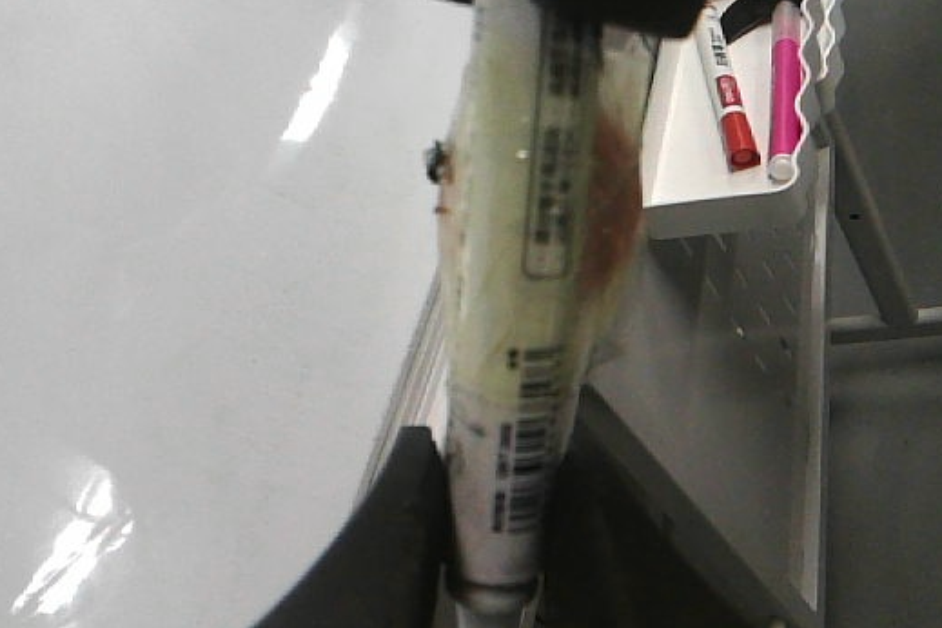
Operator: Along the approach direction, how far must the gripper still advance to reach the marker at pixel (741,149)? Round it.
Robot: 0.35 metres
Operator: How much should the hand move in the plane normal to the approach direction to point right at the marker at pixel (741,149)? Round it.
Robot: right by 0.13 metres and down by 0.04 metres
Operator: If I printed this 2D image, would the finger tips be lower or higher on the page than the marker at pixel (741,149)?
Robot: lower
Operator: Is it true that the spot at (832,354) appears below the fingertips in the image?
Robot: no
